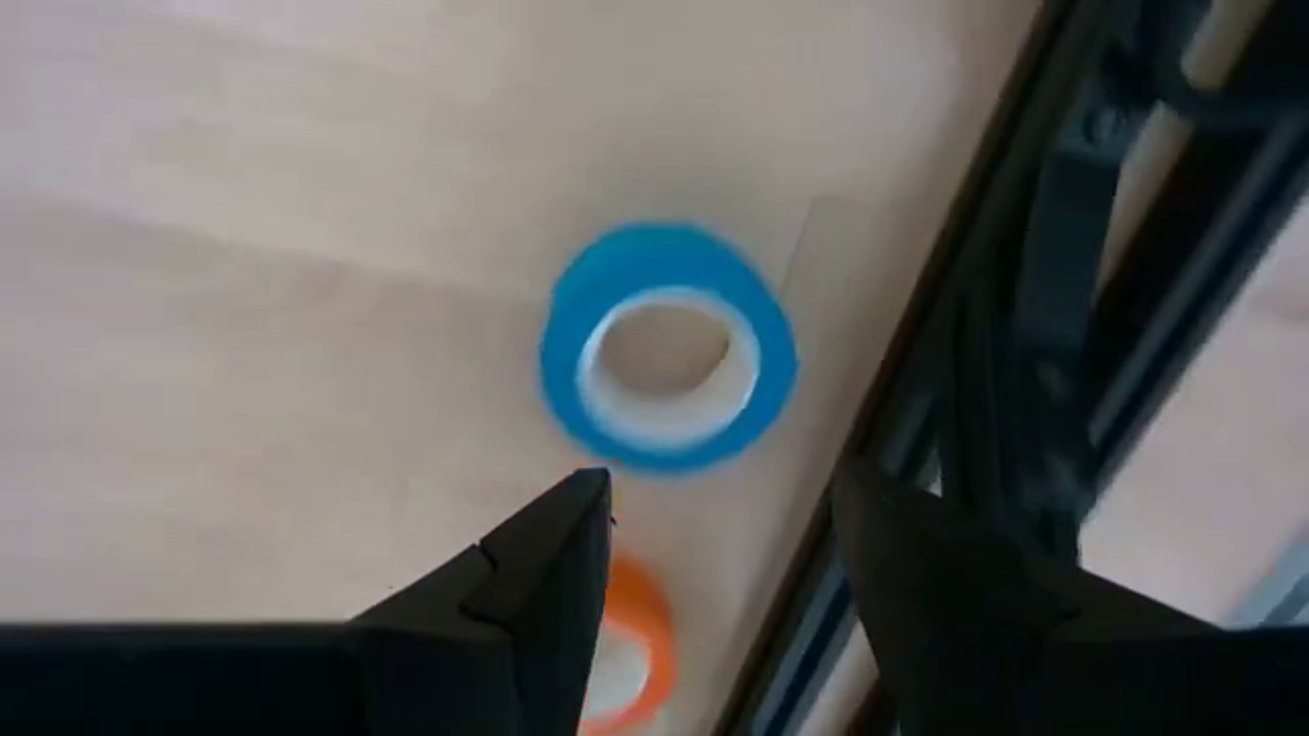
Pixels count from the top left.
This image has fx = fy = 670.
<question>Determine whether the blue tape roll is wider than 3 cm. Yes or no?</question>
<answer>yes</answer>
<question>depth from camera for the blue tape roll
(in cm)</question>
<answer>15.7 cm</answer>
